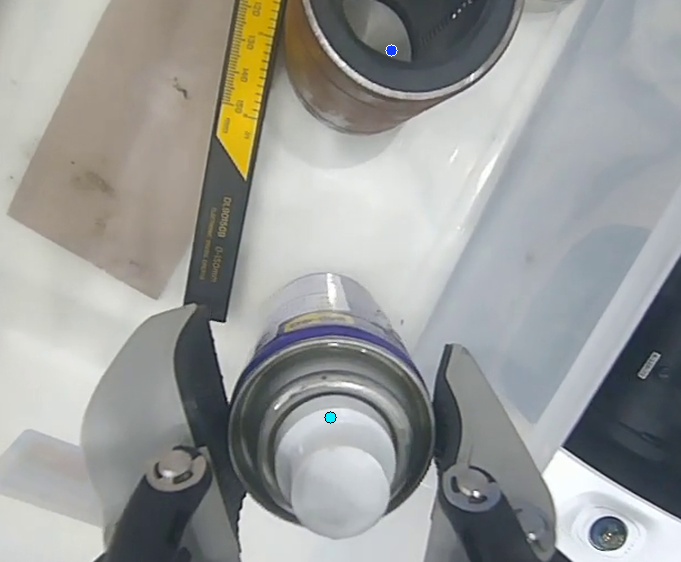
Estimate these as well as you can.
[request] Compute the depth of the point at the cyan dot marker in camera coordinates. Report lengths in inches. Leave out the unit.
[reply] 4.0
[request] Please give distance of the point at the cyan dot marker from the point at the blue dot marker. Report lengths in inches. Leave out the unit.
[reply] 5.5
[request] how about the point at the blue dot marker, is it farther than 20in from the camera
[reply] no
